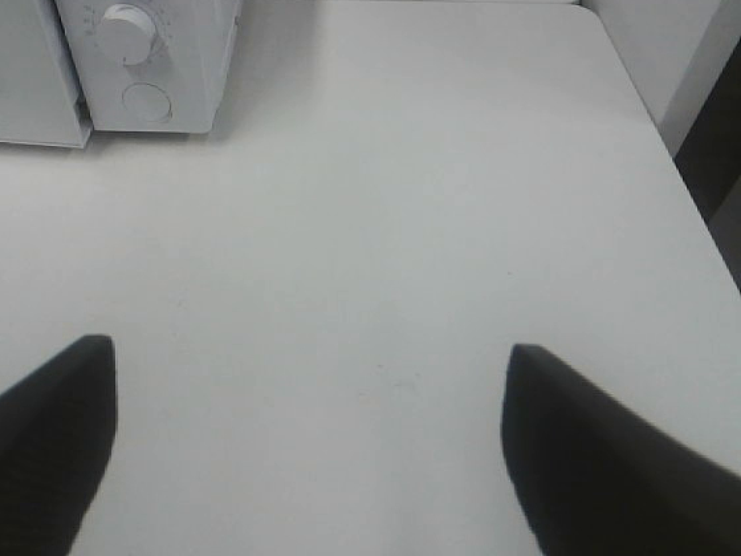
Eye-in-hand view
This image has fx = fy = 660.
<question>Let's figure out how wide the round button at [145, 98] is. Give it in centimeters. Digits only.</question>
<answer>3.4</answer>
